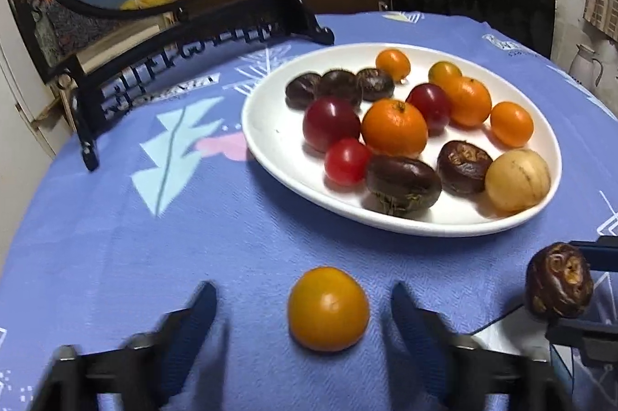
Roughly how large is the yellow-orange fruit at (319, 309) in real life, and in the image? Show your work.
Physical size ≈ 3.5 cm
Endpoints: (287, 309), (369, 309)
Size in pixels = 369 - 287 = 82 px
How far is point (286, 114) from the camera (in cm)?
22.3
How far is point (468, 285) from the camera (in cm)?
13.1
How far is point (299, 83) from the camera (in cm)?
22.1
